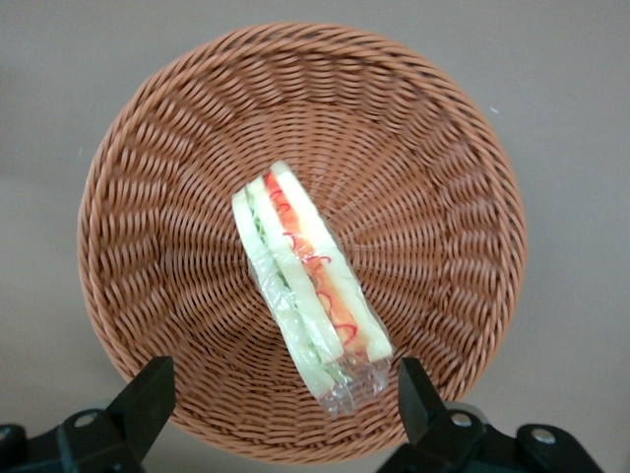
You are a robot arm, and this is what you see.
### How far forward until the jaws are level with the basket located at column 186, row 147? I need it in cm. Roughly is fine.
13 cm.

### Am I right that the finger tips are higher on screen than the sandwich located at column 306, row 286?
No.

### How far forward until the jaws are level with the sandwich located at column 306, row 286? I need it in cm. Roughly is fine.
5 cm.

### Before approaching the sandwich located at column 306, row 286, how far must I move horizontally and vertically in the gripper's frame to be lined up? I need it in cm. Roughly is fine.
Right by 1 cm, then up by 2 cm.

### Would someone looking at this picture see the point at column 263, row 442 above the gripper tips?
No.

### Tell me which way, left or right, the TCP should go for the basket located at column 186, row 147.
Left.

